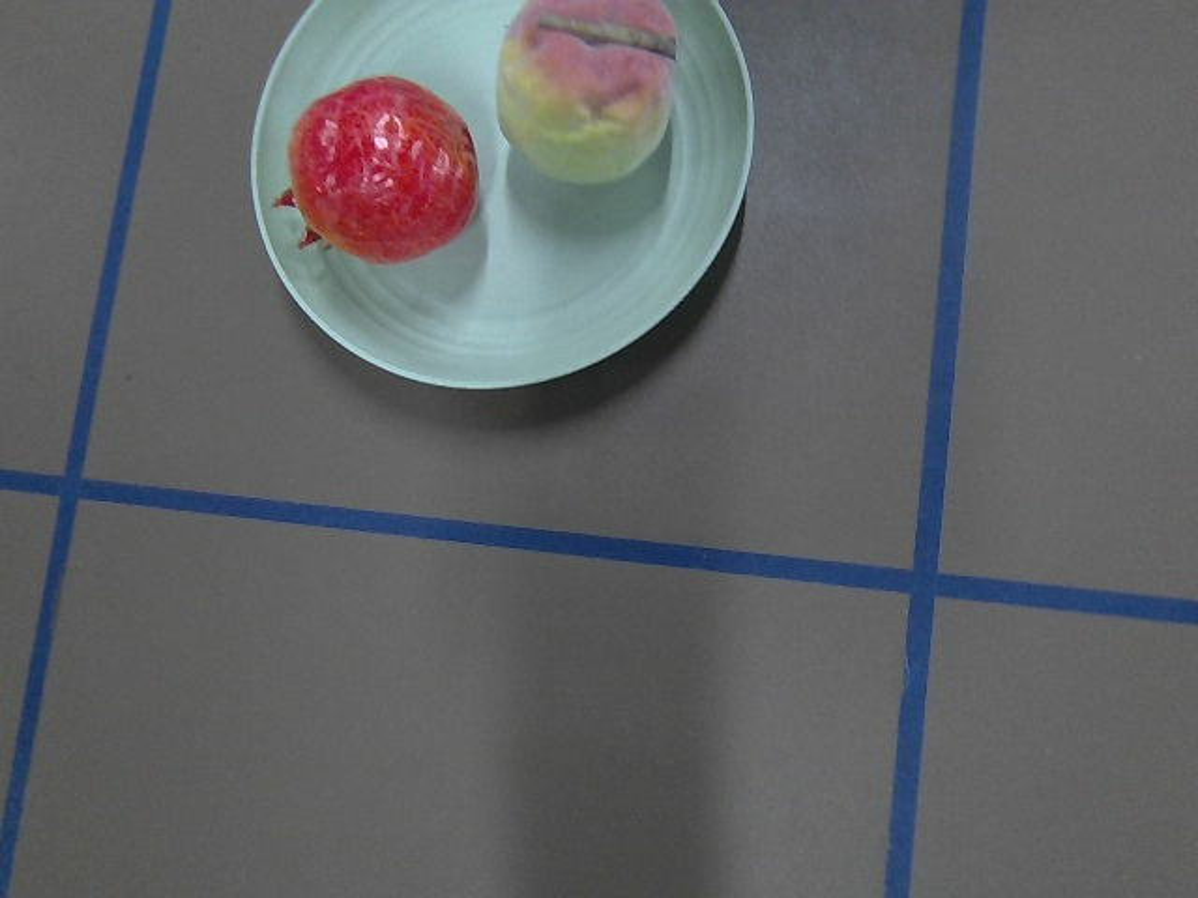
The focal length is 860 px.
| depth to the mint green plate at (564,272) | 39.7 centimeters |
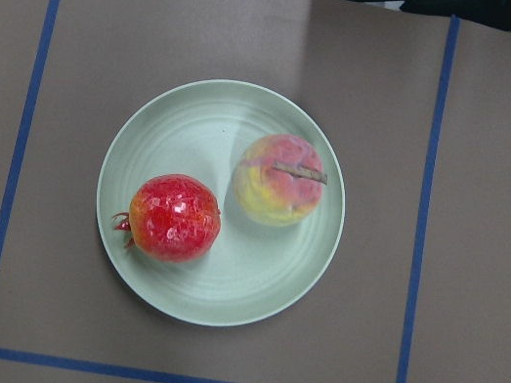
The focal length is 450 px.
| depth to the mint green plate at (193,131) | 43.4 centimeters |
